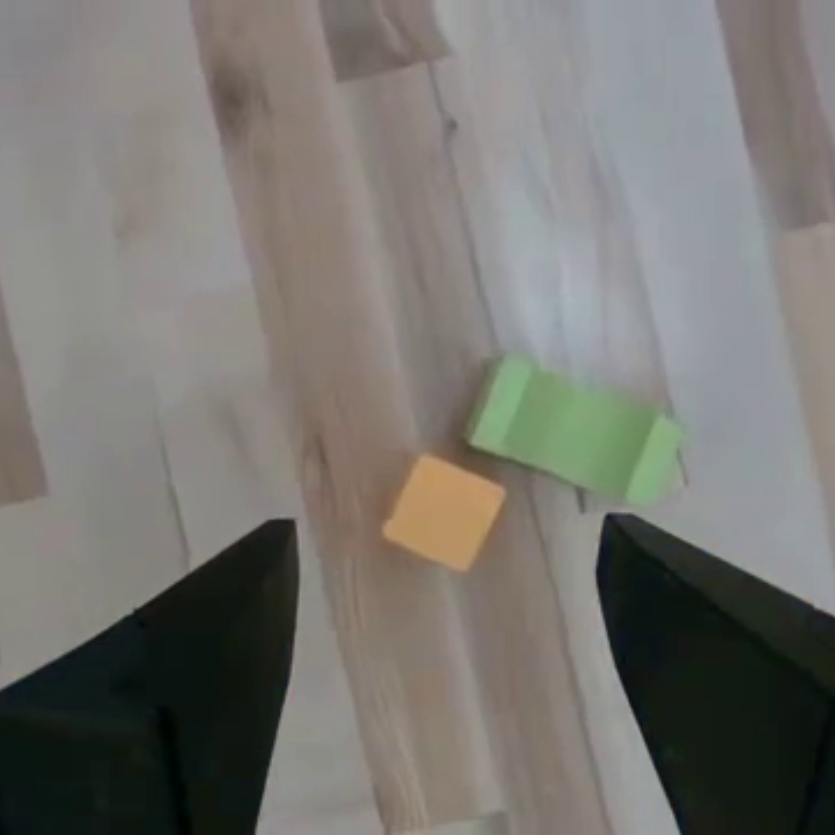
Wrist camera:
Prompt: If someone behind the camera can't find the orange cube @ <444, 511>, should I say check to the right or left of the light green bar?
Response: Left

Prompt: Suppose I flip the picture like a mirror. Where does the light green bar land relative to the orange cube @ <444, 511>: left or right?
Response: Left

